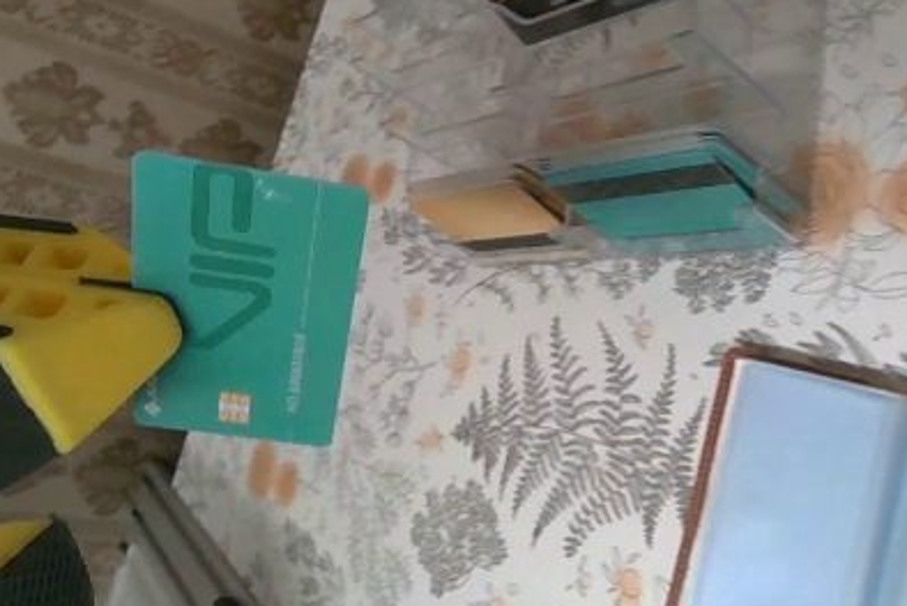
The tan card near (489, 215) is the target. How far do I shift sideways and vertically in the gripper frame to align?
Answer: left: 13 millimetres, down: 105 millimetres
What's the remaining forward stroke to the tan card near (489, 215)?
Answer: 307 millimetres
